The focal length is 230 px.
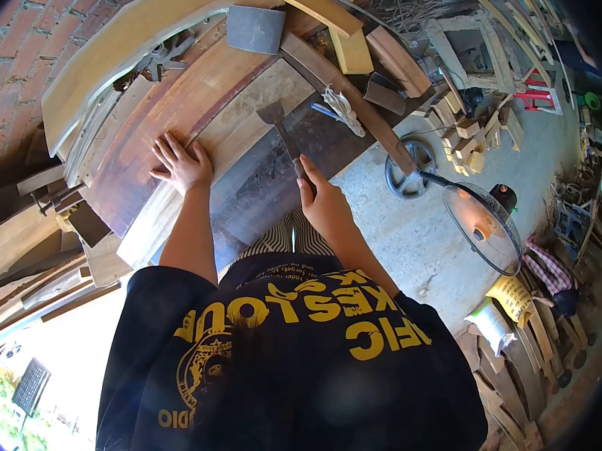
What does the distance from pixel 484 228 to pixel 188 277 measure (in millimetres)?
909

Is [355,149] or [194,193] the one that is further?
[355,149]

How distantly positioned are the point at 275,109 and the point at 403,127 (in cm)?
110.1

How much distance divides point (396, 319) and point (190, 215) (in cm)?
36.4

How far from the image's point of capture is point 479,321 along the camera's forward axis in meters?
2.05

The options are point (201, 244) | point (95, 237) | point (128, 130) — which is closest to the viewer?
point (201, 244)

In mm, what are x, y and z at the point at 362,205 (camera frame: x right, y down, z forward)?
(383, -124, 1407)

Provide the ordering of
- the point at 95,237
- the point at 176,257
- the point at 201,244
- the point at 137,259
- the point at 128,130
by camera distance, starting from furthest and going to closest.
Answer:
the point at 95,237
the point at 137,259
the point at 128,130
the point at 201,244
the point at 176,257

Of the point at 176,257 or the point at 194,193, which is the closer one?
the point at 176,257

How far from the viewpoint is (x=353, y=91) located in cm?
42.4

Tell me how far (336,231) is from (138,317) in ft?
0.99

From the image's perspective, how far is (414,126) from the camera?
1229 millimetres

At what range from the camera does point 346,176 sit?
51.76 inches

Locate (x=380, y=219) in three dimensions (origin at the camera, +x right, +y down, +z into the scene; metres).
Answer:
(0.527, -0.038, 1.474)

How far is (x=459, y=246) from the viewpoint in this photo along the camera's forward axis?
171.6 cm

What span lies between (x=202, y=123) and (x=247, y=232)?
0.28 meters

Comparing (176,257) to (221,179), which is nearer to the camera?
(176,257)

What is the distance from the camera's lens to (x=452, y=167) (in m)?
1.39

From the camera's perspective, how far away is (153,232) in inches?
19.79

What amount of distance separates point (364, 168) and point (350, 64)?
98.1 cm

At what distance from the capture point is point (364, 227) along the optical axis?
1471 mm

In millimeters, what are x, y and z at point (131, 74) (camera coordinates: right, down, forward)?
(-384, -360, 342)

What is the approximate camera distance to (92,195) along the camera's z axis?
16.86 inches
